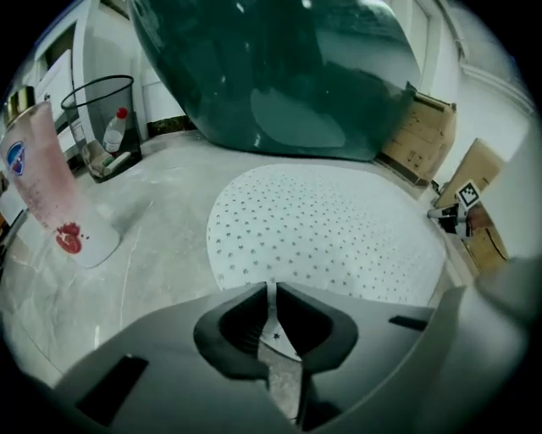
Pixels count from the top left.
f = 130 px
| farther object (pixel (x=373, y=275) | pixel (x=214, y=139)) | pixel (x=214, y=139) |
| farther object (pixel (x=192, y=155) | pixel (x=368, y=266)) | pixel (x=192, y=155) |
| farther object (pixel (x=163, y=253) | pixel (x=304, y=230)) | pixel (x=304, y=230) |
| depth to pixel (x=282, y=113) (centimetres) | 25.8 |
